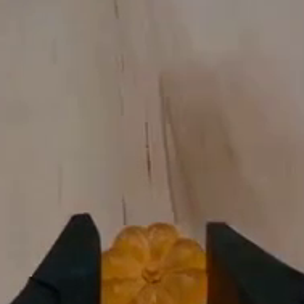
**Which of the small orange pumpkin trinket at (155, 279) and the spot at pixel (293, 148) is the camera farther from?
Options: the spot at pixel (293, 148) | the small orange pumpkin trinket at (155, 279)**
the spot at pixel (293, 148)

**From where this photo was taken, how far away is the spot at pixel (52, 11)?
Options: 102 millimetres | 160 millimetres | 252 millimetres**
252 millimetres

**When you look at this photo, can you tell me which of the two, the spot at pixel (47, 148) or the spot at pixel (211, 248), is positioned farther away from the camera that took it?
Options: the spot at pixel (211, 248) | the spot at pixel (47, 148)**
the spot at pixel (47, 148)

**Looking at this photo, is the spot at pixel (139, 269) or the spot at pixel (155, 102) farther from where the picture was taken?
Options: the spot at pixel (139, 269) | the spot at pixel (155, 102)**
the spot at pixel (155, 102)

